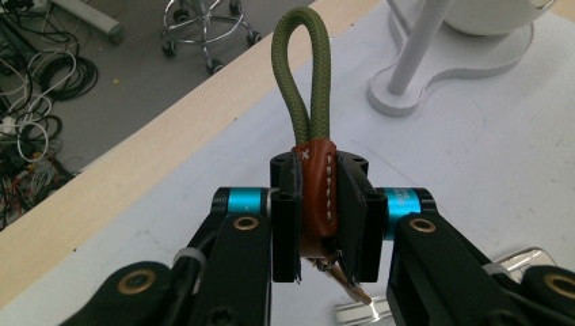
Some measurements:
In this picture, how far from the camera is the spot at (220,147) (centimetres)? 31.6cm
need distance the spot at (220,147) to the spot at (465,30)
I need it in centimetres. 30.5cm
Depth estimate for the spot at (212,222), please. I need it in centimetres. 8.2cm
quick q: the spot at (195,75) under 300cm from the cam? Yes
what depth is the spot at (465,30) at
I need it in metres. 0.331m
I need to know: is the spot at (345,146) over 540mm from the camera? No
